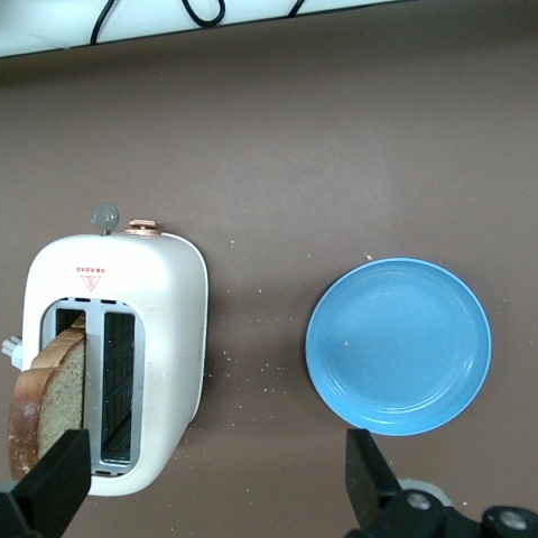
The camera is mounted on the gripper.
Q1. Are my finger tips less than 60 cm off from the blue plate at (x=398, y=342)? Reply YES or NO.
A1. YES

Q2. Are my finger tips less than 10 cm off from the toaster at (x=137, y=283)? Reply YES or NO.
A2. NO

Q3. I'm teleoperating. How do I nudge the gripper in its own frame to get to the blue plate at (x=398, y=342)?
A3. 18.0 cm right, 4.3 cm down, 32.0 cm forward

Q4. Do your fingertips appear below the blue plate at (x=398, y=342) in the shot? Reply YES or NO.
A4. YES

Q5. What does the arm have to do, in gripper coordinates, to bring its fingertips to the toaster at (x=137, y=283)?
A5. 7.7 cm left, 3.9 cm up, 18.4 cm forward

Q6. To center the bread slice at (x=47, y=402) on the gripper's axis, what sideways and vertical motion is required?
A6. 12.6 cm left, 3.8 cm down

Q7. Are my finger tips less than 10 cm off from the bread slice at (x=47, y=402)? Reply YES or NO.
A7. NO

